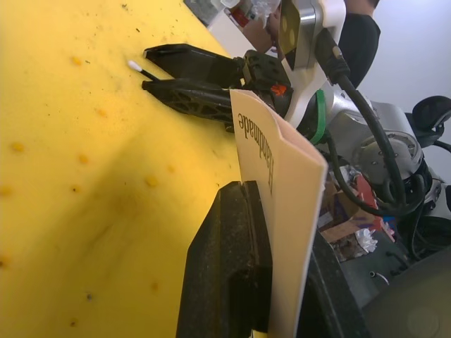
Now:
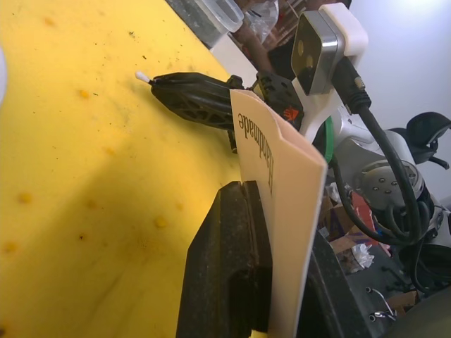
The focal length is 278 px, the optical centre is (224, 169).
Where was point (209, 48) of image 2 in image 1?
[206, 25]
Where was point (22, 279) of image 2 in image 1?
[17, 219]
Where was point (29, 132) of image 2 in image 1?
[21, 91]
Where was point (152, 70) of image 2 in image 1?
[145, 43]
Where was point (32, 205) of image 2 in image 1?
[25, 157]
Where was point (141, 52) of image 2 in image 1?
[134, 25]
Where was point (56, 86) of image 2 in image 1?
[47, 51]
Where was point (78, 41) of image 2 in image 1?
[70, 11]
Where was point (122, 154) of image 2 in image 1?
[114, 118]
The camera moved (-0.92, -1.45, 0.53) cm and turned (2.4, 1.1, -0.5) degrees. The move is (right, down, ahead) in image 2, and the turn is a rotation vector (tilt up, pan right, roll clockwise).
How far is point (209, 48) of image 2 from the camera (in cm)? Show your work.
In image 1: (206, 25)
Lens distortion: small
Corrected for the turn = (206, 25) rotated by (-2.4, -1.1, 0.5) degrees = (202, 39)
Parallax in y = 39 - 48 = -9 px, too small to triangulate
Depth ≈ 37.4 cm
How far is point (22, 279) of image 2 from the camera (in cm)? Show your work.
In image 1: (17, 219)
Lens distortion: small
Corrected for the turn = (17, 219) rotated by (-2.4, -1.1, 0.5) degrees = (6, 230)
Parallax in y = 230 - 279 = -49 px
Pixels from centre = 230 - 169 = 61 px
Depth = (focal length × move down - pixels from centre × move ahead) / parallax = (278 × (-1.45) - 61 × 0.53) / (-49) = (-403.1 - 32.33) / (-49) = -435.43 / (-49) = 8.9 cm
